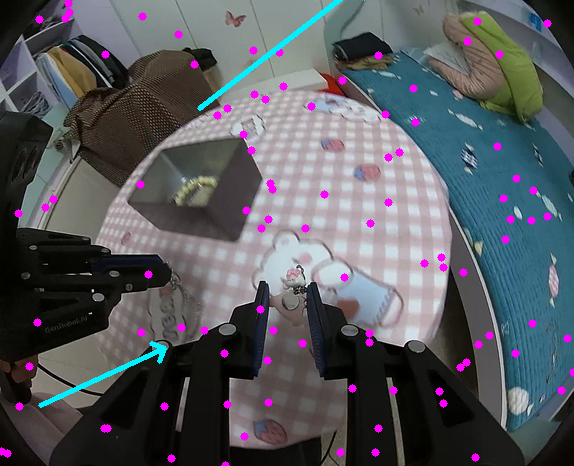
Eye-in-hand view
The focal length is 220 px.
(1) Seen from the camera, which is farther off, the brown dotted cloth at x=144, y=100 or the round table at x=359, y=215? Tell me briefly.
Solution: The brown dotted cloth.
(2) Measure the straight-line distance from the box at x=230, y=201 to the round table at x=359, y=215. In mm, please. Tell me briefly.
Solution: About 126 mm apart.
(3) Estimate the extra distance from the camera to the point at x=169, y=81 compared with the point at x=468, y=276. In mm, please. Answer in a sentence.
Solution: That's about 171 mm.
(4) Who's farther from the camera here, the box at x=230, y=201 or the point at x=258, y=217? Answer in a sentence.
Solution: The point at x=258, y=217 is the more distant one.
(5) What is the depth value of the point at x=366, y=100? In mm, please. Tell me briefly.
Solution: Estimated at 841 mm.
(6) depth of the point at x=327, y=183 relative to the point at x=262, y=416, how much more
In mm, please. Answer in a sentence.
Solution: It's 101 mm farther away.
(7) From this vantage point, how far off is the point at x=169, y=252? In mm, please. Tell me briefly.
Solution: Estimated at 250 mm.
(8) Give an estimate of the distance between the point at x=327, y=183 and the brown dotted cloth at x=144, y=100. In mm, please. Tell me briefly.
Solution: Roughly 713 mm.
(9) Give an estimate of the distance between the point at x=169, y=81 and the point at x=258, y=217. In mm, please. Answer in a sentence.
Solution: The distance is about 792 mm.
